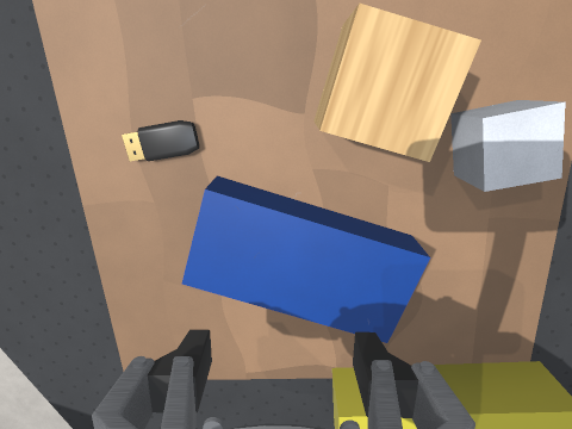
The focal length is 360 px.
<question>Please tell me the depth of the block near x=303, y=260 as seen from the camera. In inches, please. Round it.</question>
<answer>Somewhere near 7 inches.</answer>
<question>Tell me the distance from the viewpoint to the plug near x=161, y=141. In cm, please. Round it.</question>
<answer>It's roughly 18 centimeters from the lens.</answer>
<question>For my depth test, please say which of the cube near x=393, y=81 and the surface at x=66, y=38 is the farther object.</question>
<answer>The surface at x=66, y=38, I'd say.</answer>
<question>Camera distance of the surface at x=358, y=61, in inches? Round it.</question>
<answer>Approximately 5 inches.</answer>
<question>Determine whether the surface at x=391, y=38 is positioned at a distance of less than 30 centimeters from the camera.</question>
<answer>yes</answer>
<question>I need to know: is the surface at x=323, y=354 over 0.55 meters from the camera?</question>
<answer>no</answer>
